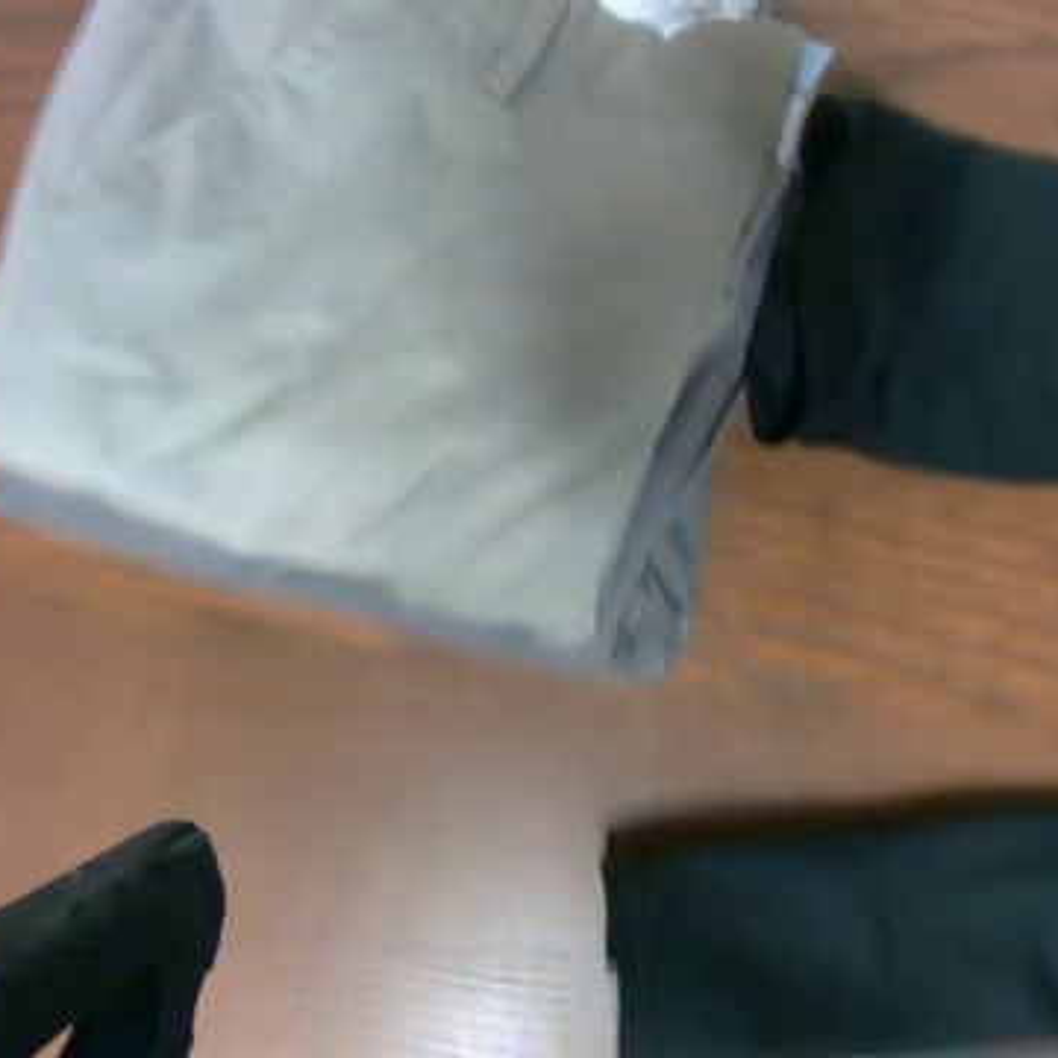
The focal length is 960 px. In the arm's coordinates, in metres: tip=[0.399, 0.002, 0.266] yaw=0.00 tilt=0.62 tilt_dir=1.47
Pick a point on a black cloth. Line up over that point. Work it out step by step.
Black cloth: at (1047, 321)
Spot straight below the gripper: (616, 734)
Offset right in the picture ≈ 0.174 m
Offset up in the picture ≈ 0.168 m
Picture right, in the arm's axes = (cos(yaw), sin(yaw)) = (cos(0.00), sin(0.00)) = (1.000, 0.000)
Picture up, in the arm's axes = (-sin(yaw), cos(yaw)) = (0.000, 1.000)
Move = offset right * picture right + offset up * picture up = 0.174 * (1.000, 0.000) + 0.168 * (0.000, 1.000) = (0.174, 0.168) m
New position = tip + move = (0.399, 0.002) + (0.174, 0.168) = (0.573, 0.170) m
Distance to move = sqrt(0.174^2 + 0.168^2) = 0.242 m
Lined up before the move (within 0.02 m)? 0.242 >= 0.02, so no
